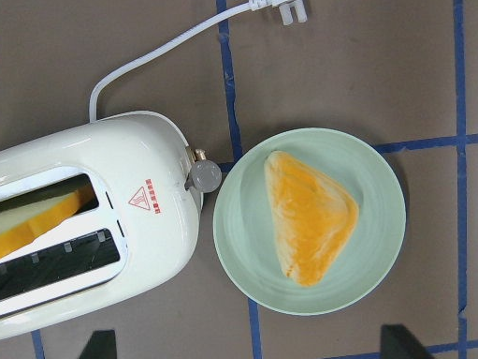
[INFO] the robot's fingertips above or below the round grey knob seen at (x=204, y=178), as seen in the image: below
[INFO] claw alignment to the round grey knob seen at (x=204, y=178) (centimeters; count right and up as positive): [-2.0, 4.3]
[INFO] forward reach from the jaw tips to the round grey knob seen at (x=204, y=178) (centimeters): 16.0
